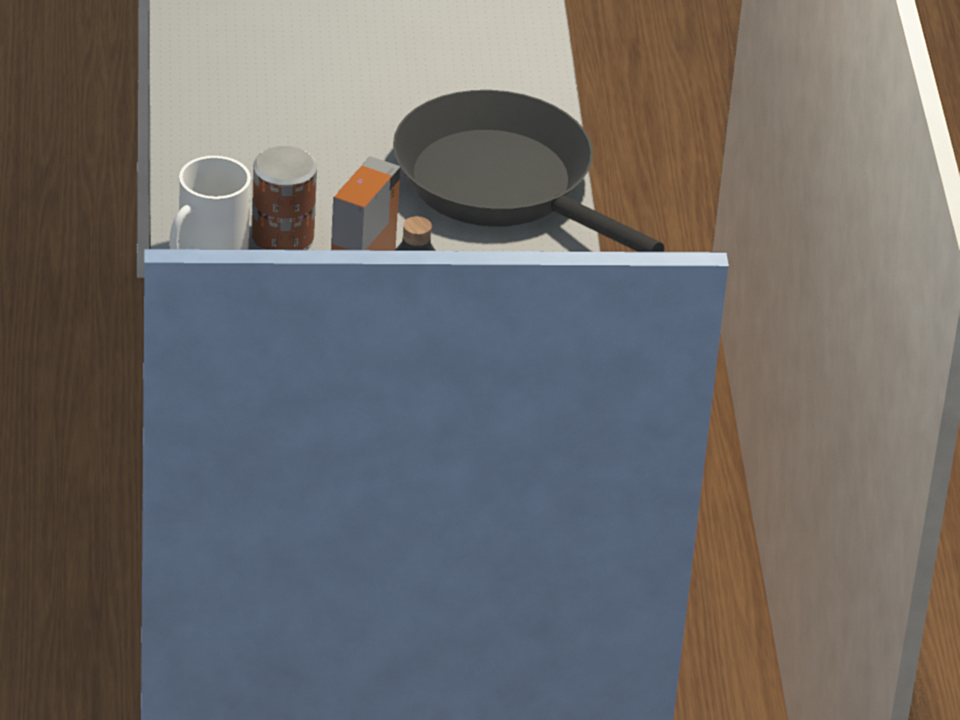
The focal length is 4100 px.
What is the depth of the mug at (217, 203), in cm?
468.6
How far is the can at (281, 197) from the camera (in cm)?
475.1
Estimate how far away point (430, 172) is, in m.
4.93
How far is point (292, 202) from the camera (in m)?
4.74
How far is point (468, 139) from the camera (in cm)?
498.6
